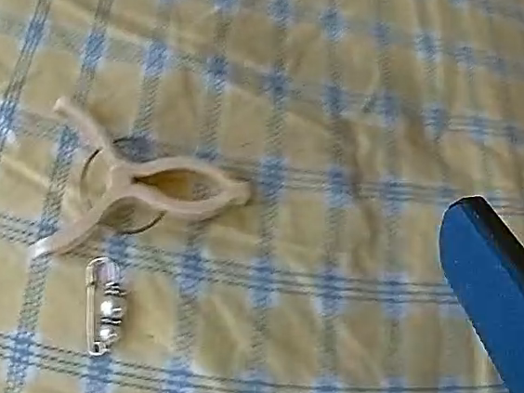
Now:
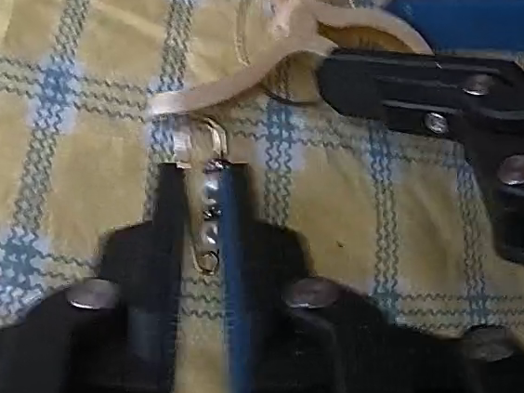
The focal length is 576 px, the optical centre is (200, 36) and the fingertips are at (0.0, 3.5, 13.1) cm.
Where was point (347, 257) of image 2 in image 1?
[155, 345]
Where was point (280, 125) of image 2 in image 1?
[118, 253]
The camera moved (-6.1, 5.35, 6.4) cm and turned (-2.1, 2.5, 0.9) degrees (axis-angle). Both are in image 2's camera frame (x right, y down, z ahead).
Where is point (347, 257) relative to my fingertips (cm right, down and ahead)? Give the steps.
Match in image 1: (155, 345)
Lens distortion: too large to triangulate
Estimated depth ≈ 13.3 cm
Right of the camera ≈ 3.7 cm
Down from the camera ≈ 5.5 cm
Offset = (right, down, depth) - fingertips = (3.7, 5.5, 13.3) - (0.0, 3.5, 13.1) = (3.7, 2.0, 0.2) cm
Between the fingers? no
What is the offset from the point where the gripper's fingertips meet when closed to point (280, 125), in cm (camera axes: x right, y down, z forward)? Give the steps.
Match in image 1: (118, 253)
Lens distortion: significant, but it mostly cancels in the depth
Corrected for the turn = (118, 253) rotated by (2.1, -2.5, -0.9) degrees = (97, 232)
Disparity in x = 97 - 280 = -183 px
Pixels from centre = 97 - 200 = -103 px
Depth = (focal length × move right - pixels from centre × move ahead) / disparity = (576 × (-6.1) - (-103) × 6.4) / (-183) = (-3513.6 - (-659.2)) / (-183) = -2854.4 / (-183) = 15.6 cm
Right of the camera = (x - centre x) × depth / focal length = (280 - 200) × 15.6 / 576 = 2.2 cm
Down from the camera = (y - centre y) × depth / focal length = (125 - 36) × 15.6 / 576 = 2.4 cm
Offset = (right, down, depth) - fingertips = (2.2, 2.4, 15.6) - (0.0, 3.5, 13.1) = (2.2, -1.1, 2.5) cm
Between the fingers? no
